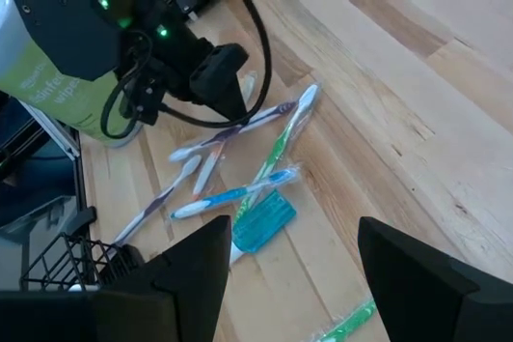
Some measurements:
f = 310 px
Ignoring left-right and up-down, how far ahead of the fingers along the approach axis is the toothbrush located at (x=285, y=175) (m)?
About 0.211 m.

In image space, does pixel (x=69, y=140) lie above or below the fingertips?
Above.

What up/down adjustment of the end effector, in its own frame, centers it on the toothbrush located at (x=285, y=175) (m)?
Down by 0.060 m.

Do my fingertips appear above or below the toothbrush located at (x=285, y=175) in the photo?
Below.

